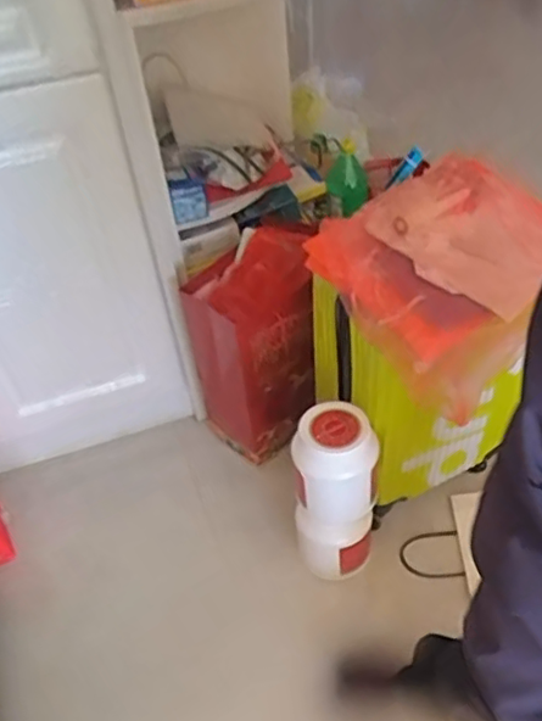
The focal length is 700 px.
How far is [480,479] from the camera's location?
1352mm

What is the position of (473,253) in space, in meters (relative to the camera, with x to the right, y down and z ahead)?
(0.291, -0.146, 1.028)

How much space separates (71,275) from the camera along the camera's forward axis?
1.315 metres

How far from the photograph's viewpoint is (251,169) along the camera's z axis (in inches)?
55.82

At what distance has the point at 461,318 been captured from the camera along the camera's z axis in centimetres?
96.2

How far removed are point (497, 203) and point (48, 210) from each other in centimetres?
69.8

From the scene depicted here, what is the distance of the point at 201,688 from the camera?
1160mm

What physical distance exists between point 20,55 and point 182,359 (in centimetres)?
58.0

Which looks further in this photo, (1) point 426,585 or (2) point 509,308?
(1) point 426,585

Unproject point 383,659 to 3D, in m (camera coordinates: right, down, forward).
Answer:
(0.197, 0.527, 1.160)

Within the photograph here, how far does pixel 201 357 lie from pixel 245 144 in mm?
395

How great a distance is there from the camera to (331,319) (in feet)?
3.641

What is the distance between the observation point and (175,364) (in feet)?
4.976

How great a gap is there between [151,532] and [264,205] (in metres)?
0.670

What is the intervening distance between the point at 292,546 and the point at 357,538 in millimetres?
177

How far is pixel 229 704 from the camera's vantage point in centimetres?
113.5

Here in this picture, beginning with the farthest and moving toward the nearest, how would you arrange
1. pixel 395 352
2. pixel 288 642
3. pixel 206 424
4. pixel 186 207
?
pixel 206 424
pixel 186 207
pixel 288 642
pixel 395 352

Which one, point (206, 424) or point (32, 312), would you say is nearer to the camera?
point (32, 312)

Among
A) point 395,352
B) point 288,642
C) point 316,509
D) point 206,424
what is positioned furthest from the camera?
point 206,424

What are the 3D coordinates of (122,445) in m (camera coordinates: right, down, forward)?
(-0.325, 0.195, 1.586)

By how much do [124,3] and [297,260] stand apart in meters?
0.451

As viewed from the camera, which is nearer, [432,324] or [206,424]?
[432,324]

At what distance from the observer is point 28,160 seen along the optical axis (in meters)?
1.158
